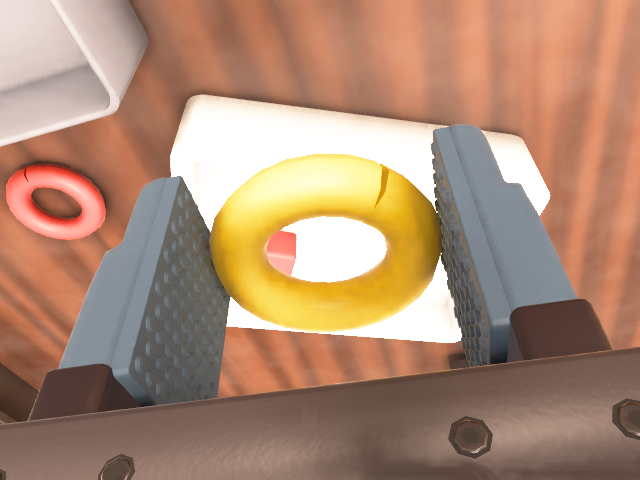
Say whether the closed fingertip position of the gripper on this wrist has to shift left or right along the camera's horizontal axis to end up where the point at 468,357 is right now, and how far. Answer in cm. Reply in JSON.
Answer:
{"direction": "right", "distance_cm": 3.1}

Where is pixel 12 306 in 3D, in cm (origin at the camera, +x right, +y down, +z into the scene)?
(-27.2, 5.9, 46.4)

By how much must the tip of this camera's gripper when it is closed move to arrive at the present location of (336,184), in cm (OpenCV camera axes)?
(0.3, -0.5, -2.2)

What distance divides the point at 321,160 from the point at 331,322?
50mm

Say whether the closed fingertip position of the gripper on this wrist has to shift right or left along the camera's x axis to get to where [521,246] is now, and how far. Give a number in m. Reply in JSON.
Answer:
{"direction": "right", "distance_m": 0.033}

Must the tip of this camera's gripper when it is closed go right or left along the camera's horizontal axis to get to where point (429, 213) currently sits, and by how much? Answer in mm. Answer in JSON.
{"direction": "right", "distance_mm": 25}

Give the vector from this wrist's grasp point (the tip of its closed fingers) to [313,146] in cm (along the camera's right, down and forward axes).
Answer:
(-0.4, -4.6, 16.6)

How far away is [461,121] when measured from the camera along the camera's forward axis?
0.339 metres

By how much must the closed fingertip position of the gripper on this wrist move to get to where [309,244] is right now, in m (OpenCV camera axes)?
(-0.008, 0.010, 0.254)

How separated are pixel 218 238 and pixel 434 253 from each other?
5.1 centimetres

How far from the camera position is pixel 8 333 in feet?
1.617

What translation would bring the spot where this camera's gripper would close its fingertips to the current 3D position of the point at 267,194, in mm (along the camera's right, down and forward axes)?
(-11, -3, -20)

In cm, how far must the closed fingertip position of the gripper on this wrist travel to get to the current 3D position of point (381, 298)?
2.8

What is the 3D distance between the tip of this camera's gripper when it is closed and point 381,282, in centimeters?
2.4

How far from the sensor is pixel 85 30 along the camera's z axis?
0.229 m

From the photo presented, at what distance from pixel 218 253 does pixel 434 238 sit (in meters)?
0.050

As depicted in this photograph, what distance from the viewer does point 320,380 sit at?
56.5 centimetres

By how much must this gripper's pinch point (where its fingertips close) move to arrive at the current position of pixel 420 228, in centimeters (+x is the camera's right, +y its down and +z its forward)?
(2.3, 0.4, -1.3)

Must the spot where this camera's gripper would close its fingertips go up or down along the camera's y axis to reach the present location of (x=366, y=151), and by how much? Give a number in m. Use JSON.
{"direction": "up", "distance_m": 0.044}

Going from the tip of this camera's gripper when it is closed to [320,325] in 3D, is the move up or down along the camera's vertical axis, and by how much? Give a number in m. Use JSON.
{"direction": "down", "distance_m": 0.030}
